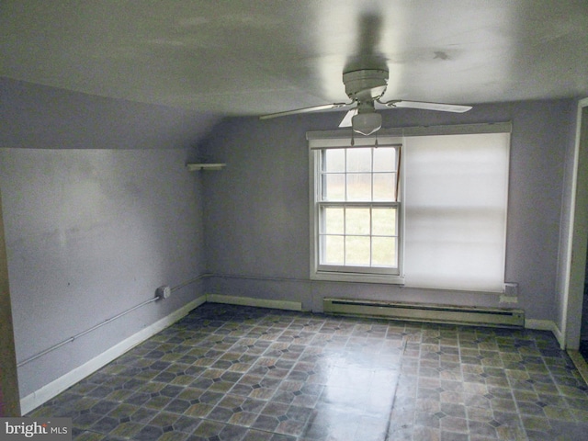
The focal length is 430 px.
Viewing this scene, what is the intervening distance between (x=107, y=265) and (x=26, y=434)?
5.35 feet

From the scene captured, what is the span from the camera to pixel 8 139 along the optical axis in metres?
2.83

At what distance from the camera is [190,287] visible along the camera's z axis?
5.12 metres

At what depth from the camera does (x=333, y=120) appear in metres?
4.72

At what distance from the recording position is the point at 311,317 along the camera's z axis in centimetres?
489

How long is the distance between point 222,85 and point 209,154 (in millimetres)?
2387

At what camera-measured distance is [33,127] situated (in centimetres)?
287

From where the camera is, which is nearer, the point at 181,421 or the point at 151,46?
the point at 151,46

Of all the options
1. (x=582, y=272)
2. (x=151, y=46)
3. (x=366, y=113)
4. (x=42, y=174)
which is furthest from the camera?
(x=582, y=272)

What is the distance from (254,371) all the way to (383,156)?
2598 millimetres

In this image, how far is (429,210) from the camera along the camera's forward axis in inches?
178

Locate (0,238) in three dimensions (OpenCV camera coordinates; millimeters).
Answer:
(-765, 47, 1124)

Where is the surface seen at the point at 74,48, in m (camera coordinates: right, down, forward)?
(-0.97, -0.77, 1.92)

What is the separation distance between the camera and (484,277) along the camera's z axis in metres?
4.42

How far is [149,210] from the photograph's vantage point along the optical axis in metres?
4.37

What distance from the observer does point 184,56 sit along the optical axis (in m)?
2.12

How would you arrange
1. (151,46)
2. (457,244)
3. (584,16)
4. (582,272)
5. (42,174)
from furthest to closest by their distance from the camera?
(457,244) → (582,272) → (42,174) → (151,46) → (584,16)

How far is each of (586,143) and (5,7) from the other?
4126mm

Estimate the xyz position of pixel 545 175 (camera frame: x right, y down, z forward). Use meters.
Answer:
(2.45, -0.43, 4.20)

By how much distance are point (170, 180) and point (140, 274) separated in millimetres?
1078

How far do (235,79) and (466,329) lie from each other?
11.1ft

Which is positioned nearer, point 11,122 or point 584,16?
point 584,16

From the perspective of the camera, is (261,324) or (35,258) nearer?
(35,258)
